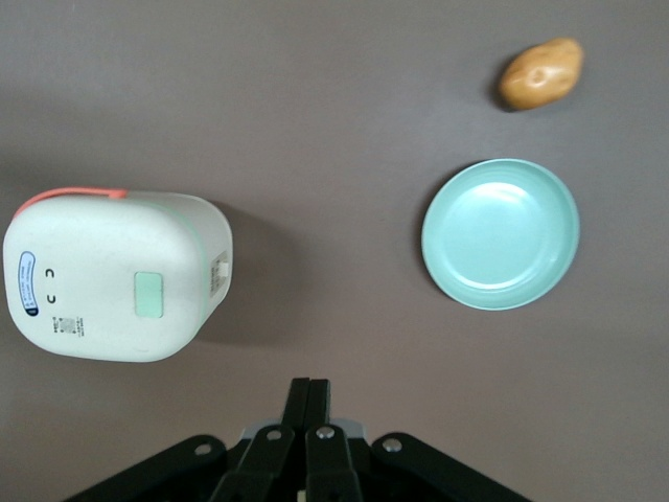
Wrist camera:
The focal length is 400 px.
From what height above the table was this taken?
It's 0.536 m up.
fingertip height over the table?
The tips are 0.395 m up.
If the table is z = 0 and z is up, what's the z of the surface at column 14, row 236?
Its height is 0.182 m.
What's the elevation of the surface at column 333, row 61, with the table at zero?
It's 0.000 m up.
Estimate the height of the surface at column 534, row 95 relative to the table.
It's 0.047 m up.
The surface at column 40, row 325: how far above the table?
It's 0.182 m up.
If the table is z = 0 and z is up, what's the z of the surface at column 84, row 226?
Its height is 0.181 m.
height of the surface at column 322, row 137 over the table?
Its height is 0.000 m.
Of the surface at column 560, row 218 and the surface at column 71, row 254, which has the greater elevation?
The surface at column 71, row 254 is higher.
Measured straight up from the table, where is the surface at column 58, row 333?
It's 0.182 m up.
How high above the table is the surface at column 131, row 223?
Its height is 0.178 m.
